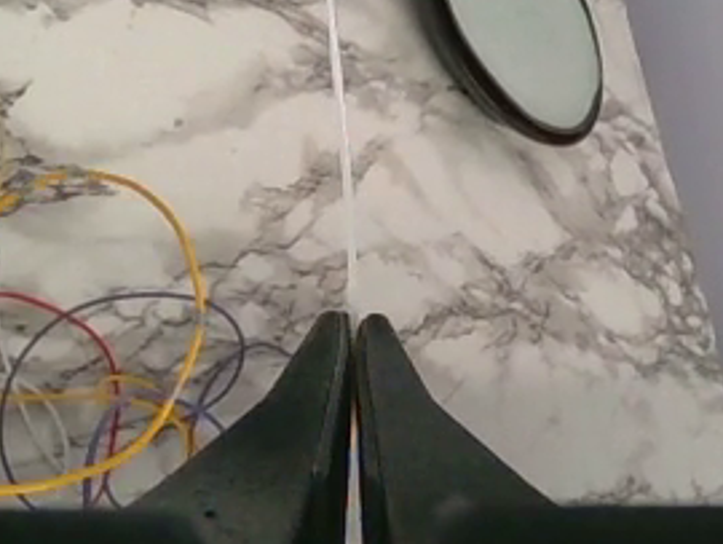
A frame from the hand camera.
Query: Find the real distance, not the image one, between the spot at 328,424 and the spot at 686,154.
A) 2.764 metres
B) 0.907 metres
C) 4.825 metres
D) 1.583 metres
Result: B)
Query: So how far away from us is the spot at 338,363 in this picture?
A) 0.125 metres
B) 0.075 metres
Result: A)
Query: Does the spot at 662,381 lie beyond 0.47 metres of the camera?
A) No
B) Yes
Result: B)
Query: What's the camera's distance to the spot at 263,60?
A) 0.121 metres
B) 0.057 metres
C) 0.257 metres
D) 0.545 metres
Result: D)
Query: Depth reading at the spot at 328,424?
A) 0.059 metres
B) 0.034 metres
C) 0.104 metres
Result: C)
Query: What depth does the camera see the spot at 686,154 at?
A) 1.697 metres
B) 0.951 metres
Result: B)
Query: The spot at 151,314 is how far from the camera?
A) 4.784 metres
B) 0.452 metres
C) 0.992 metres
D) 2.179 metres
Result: B)
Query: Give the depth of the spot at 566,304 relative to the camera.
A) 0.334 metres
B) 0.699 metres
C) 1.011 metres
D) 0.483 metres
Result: B)
